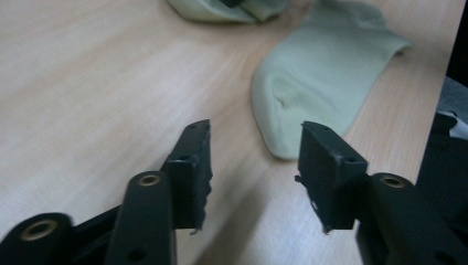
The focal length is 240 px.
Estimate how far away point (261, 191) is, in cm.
12.5
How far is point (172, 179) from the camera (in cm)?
7.2
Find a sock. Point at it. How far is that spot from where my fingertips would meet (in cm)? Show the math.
Where the fingertips would meet: pixel (254, 148), depth ≈ 11.4 cm
Sock: pixel (316, 74), depth ≈ 17.2 cm
Forward = object depth - fingertip depth = 17.2 - 11.4 = 5.8 cm
Right of the fingertips ≈ 5.0 cm
Down from the fingertips ≈ -4.9 cm
Straight-line distance = √(forward² + right² + down²) = √(5.8² + 5.0² + (-4.9)²) = 9.1 cm
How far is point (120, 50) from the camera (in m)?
0.154
